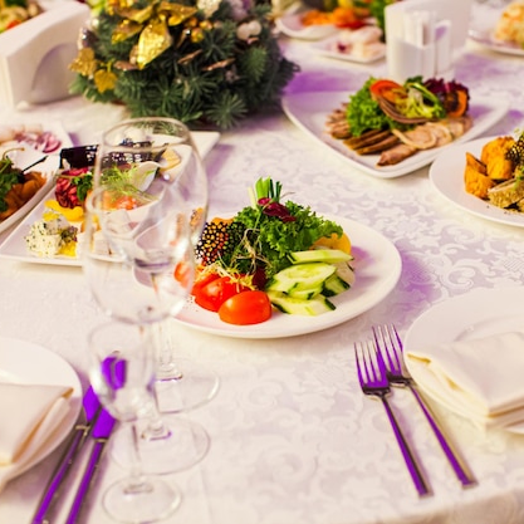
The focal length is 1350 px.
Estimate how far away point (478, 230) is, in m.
1.196
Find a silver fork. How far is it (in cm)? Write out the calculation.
Location: (403, 380)
Endpoints: (376, 327), (469, 485)
Size in pixels = √((469 − 376)² + (485 − 327)²) = 183 px
Actual size ≈ 13.5 cm
Distance = focal length × actual size / size in pixels = 1350 × 13.5 / 183 = 99.6 cm
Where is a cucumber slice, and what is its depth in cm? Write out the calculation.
Location: (300, 277)
Endpoints: (265, 287), (334, 269)
Size in pixels = √((334 − 265)² + (287 − 269)²) = 71 px
Actual size ≈ 5.5 cm
Distance = focal length × actual size / size in pixels = 1350 × 5.5 / 71 = 104.6 cm
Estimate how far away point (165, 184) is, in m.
0.915
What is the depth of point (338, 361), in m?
0.996
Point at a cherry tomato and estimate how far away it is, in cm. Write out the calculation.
Location: (246, 308)
Endpoints: (219, 313), (269, 304)
Size in pixels = √((269 − 219)² + (313 − 304)²) = 51 px
Actual size ≈ 3.8 cm
Distance = focal length × actual size / size in pixels = 1350 × 3.8 / 51 = 100.6 cm
